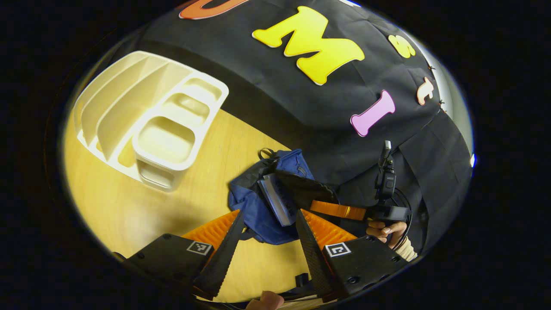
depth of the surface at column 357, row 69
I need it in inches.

13.2

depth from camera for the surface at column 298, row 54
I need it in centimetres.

31.1

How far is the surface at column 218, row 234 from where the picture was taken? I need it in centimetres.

8.7

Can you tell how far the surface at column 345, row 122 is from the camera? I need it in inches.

21.2

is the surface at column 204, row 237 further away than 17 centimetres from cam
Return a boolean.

False

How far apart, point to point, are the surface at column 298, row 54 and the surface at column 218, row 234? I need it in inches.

19.8

